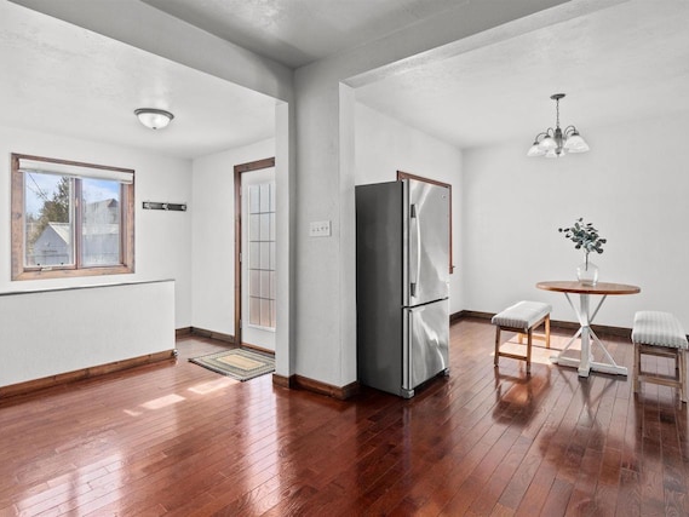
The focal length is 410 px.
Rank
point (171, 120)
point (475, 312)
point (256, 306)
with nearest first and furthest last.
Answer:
1. point (171, 120)
2. point (256, 306)
3. point (475, 312)

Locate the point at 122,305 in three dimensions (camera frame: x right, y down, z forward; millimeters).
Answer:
(-2201, 468, 3989)

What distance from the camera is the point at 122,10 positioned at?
237 cm

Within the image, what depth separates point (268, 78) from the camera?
3298mm

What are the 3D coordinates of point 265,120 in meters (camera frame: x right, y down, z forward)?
(-0.79, -1.37, 4.05)

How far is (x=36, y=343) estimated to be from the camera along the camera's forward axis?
3419 millimetres

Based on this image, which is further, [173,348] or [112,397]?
[173,348]

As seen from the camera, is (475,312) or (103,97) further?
(475,312)

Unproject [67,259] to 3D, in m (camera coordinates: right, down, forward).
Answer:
(-3.21, 0.01, 4.62)

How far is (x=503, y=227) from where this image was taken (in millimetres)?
6342

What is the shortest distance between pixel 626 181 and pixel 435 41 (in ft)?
13.2

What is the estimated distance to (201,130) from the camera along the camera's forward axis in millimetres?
4324

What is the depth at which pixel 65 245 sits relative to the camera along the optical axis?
4.61m

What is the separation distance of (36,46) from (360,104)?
2.77 m

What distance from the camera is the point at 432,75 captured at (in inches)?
144

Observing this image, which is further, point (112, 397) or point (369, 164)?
point (369, 164)

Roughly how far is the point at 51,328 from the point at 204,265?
2260 mm

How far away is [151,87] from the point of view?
3148mm

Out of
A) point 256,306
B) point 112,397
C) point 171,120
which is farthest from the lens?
point 256,306

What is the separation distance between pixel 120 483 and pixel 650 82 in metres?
5.29

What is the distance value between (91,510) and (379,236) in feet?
8.29

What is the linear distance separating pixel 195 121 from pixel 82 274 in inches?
90.3

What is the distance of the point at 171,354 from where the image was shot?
4421 millimetres
